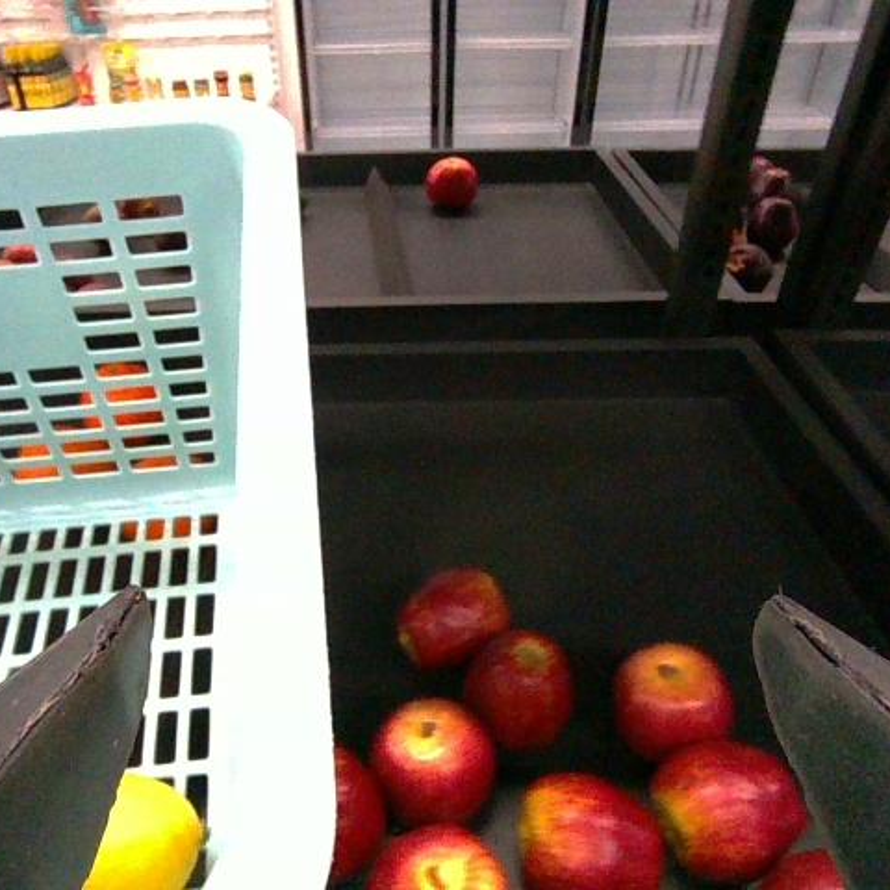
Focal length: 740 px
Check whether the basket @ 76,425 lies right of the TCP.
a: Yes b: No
b
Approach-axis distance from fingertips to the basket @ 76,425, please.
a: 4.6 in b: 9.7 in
b
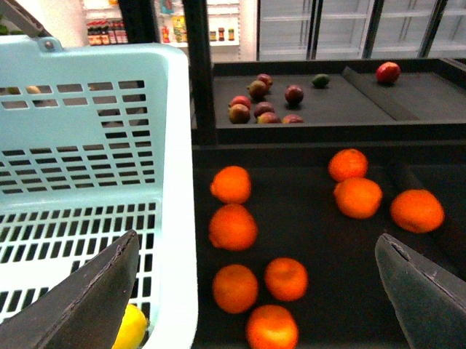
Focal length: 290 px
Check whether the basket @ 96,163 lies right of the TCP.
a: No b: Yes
a
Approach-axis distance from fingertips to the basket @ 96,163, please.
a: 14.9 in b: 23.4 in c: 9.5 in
c
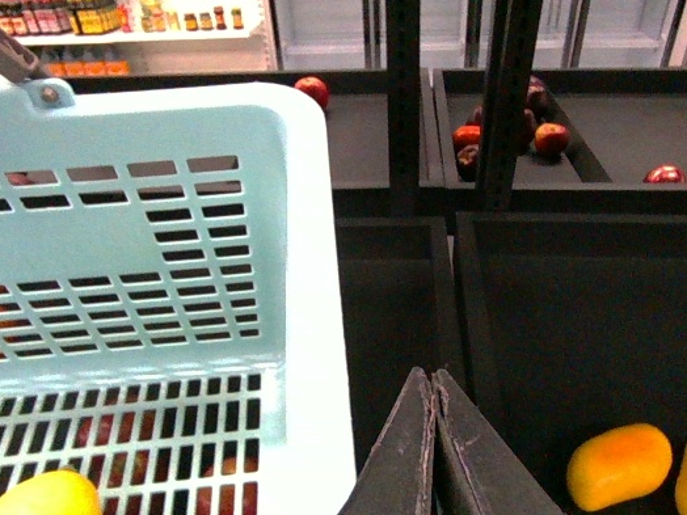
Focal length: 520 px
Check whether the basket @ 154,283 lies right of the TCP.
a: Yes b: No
b
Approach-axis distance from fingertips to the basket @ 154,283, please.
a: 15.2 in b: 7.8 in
b
